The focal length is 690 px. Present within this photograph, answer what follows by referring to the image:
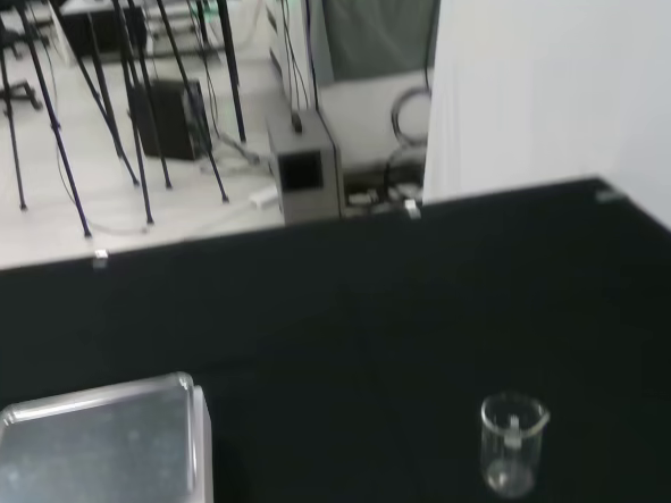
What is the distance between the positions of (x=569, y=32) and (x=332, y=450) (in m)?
0.839

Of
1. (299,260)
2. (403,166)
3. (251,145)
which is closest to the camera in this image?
(299,260)

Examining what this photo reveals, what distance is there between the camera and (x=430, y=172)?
176.3 cm

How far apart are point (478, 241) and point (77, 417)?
61.8 cm

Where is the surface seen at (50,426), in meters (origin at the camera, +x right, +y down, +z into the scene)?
(-0.270, 0.166, 0.661)

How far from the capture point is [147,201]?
3167 mm

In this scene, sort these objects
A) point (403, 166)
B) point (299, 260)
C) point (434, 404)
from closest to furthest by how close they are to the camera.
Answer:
point (434, 404), point (299, 260), point (403, 166)

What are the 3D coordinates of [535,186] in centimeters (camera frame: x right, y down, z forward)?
(33.9, -11.0, 118.4)

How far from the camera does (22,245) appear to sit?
295.5 centimetres

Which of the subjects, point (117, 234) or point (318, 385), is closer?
point (318, 385)

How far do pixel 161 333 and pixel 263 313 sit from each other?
133mm

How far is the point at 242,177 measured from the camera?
11.244 feet

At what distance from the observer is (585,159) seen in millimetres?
1214

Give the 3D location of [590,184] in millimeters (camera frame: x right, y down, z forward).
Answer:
(428, -113, 1175)

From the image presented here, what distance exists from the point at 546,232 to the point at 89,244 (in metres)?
2.311

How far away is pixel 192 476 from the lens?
0.598m

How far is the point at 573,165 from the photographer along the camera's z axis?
1.245 m

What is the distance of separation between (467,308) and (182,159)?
298.6 centimetres

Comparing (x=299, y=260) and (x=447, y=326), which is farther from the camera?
(x=299, y=260)

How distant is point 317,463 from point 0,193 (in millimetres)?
3251

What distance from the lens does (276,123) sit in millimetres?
2662

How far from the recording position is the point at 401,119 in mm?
2867

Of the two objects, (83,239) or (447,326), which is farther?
(83,239)
